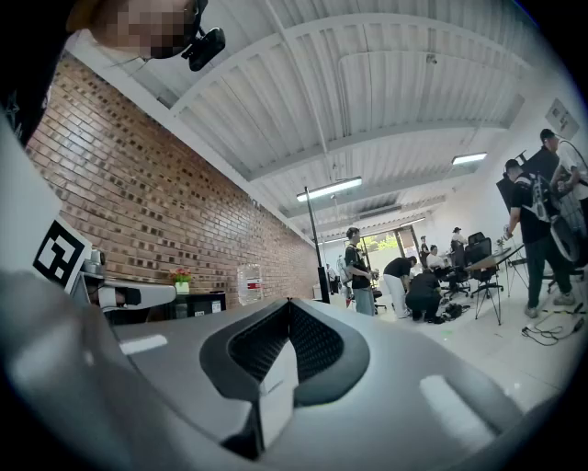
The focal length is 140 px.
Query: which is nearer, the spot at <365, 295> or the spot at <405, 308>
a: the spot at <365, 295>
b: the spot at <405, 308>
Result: a
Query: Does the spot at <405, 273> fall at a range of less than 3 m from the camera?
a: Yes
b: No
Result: a
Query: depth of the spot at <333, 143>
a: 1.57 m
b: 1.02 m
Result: a
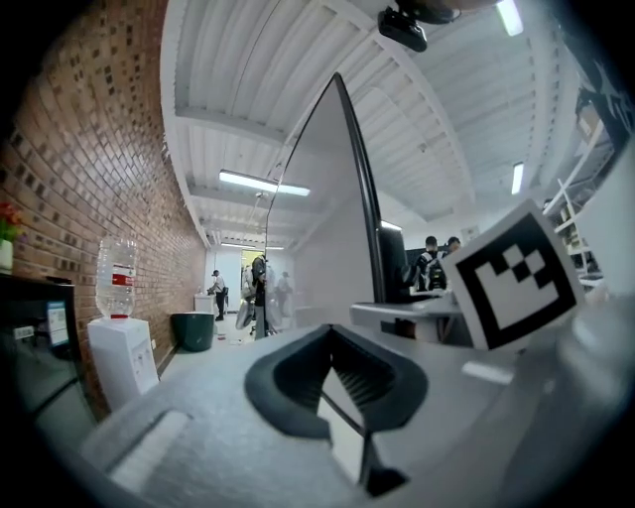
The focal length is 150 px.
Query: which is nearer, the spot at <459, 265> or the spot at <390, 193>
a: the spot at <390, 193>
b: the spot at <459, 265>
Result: b
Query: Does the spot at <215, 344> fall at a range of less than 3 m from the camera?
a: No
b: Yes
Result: b
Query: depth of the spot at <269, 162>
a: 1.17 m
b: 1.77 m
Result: b
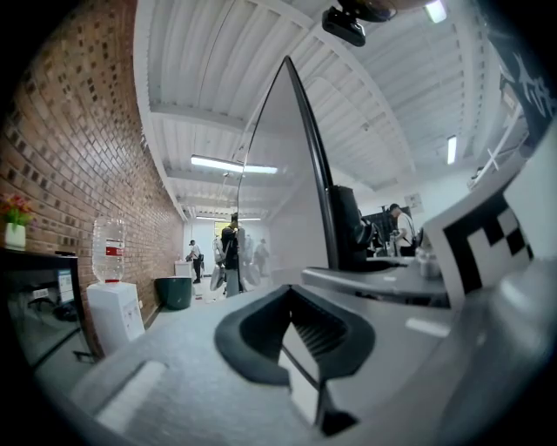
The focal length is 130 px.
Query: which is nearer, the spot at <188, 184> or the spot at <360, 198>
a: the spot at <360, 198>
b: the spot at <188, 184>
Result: b
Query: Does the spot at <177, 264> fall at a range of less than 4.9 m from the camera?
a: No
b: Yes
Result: b
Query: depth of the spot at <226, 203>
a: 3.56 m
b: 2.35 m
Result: a
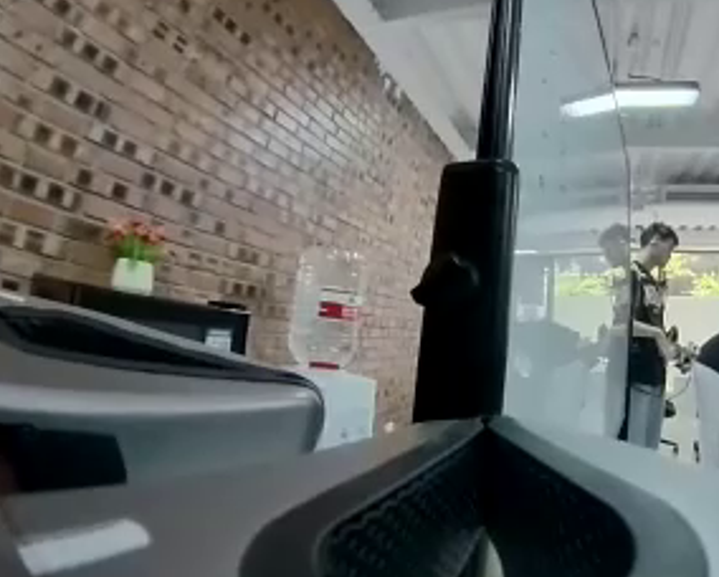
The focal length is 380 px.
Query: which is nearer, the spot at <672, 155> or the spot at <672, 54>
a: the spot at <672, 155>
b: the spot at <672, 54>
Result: b
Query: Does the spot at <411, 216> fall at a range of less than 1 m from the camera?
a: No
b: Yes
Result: a
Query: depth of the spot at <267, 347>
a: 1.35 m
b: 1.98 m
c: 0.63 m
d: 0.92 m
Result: a
